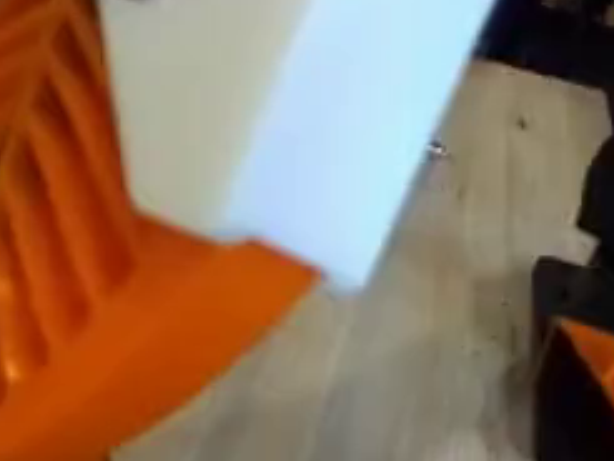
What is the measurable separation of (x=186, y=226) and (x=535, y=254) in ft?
1.821

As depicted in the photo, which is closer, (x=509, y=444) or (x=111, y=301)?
(x=111, y=301)

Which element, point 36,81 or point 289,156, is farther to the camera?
point 36,81

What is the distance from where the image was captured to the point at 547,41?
1.818 meters

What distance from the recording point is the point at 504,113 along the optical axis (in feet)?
2.791

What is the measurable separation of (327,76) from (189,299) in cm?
3.1

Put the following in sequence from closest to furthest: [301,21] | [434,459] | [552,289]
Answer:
[301,21], [434,459], [552,289]

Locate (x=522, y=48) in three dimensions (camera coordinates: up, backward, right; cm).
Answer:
(32.4, -180.1, 37.5)

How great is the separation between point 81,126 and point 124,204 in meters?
0.015

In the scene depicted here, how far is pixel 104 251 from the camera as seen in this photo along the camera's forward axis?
11.6 cm

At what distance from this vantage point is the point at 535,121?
0.855m

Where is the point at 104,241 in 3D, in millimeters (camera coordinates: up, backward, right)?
(-1, -116, -26)

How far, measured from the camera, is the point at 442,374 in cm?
49.3

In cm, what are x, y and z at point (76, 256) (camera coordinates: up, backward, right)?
(-0.3, -11.8, -3.0)

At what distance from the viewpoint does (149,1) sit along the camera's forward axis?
11.3cm

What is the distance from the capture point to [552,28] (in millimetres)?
1841

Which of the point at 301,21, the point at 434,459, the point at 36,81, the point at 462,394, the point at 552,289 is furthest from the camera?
the point at 552,289

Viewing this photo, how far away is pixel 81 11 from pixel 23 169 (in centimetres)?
2.4

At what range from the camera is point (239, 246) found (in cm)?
10.9

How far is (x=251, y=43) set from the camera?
0.348 ft

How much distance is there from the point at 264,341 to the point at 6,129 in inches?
13.78

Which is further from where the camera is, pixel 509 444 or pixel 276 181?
pixel 509 444
